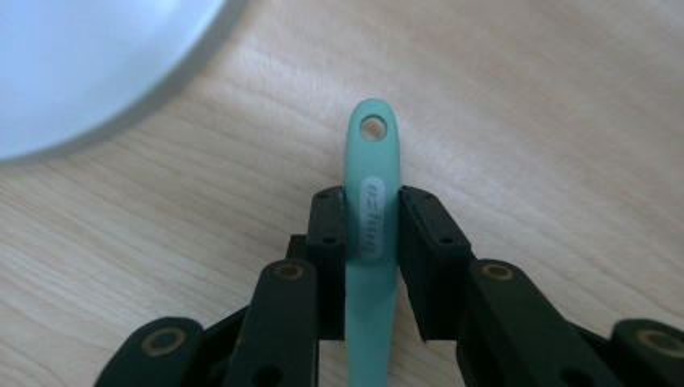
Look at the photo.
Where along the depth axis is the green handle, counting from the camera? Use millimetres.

92 mm, roughly.

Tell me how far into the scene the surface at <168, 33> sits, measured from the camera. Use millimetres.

106 mm, roughly.

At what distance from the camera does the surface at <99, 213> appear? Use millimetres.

120 mm from the camera.

